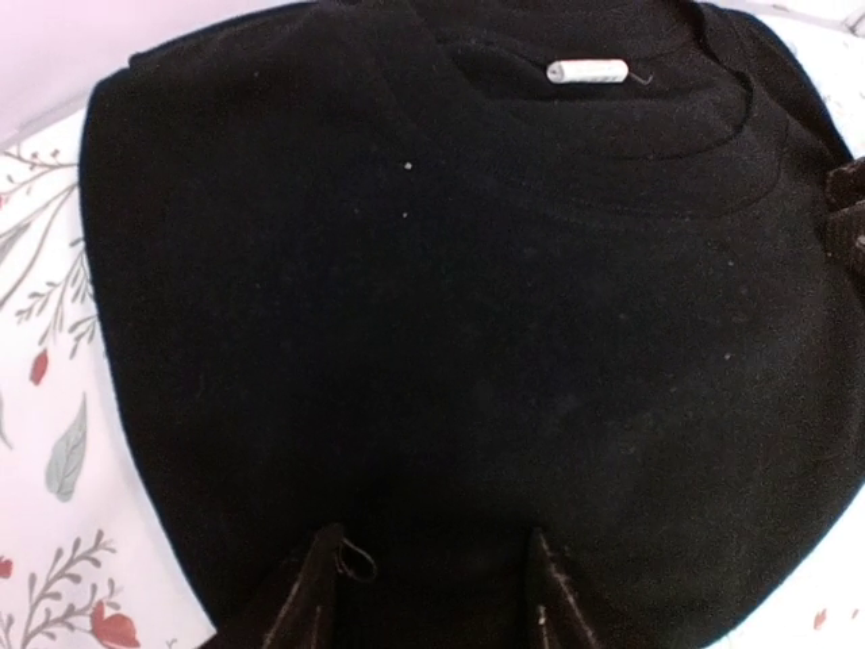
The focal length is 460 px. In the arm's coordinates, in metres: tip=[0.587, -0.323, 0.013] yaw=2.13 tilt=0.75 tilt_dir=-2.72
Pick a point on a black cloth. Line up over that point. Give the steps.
Black cloth: pixel (439, 300)
Going straight down, the gripper lands at: (430, 551)
Gap right in the picture ≈ 0.001 m
Gap up in the picture ≈ 0.055 m
Picture right, in the arm's axes = (cos(yaw), sin(yaw)) = (cos(2.13), sin(2.13)) = (-0.531, 0.848)
Picture up, in the arm's axes = (-sin(yaw), cos(yaw)) = (-0.848, -0.531)
Move = gap right · picture right + gap up · picture up = 0.001 · (-0.531, 0.848) + 0.055 · (-0.848, -0.531) = (-0.047, -0.028) m
New position = tip + move = (0.587, -0.323) + (-0.047, -0.028) = (0.540, -0.351) m
Distance to move = √((-0.047)² + (-0.028)²) = 0.055 m
Lined up already (within 0.02 m)? 0.055 ≥ 0.02, so no
